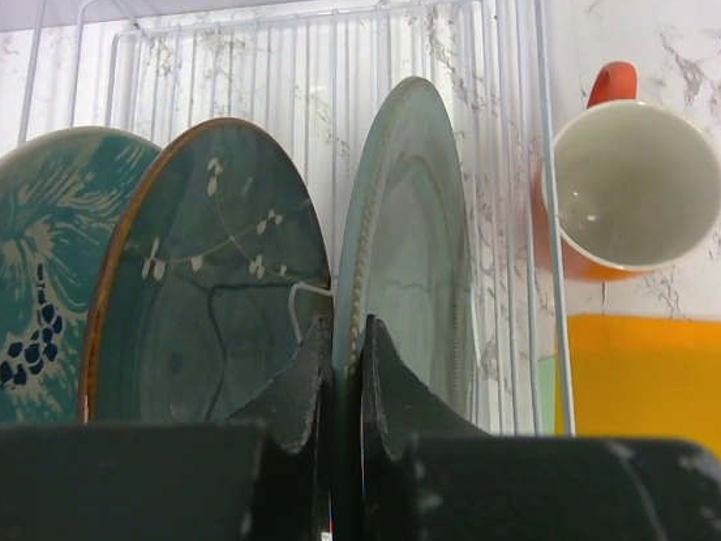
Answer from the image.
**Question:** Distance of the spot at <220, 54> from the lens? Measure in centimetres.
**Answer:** About 38.9 centimetres.

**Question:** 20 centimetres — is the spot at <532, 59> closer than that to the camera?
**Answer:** no

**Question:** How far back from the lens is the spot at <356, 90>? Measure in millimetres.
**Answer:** Around 370 millimetres.

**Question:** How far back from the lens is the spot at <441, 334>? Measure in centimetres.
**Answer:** It's about 25.3 centimetres away.

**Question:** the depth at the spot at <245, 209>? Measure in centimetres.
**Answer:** I'd estimate 23.9 centimetres.

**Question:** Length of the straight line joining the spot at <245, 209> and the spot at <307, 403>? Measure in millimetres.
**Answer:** Straight line: 168 millimetres.

